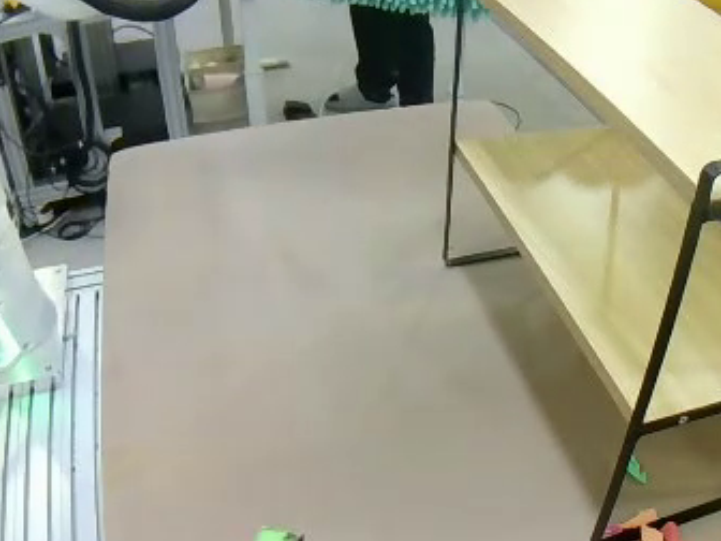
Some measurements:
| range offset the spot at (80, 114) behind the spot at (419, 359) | 179.2 centimetres |
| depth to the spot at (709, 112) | 40.8 centimetres |
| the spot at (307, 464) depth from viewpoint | 68.2 centimetres |
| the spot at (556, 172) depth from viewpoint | 69.3 centimetres |
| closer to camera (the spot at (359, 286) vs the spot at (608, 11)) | The spot at (608, 11) |
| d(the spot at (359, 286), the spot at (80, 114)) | 201.9 centimetres |
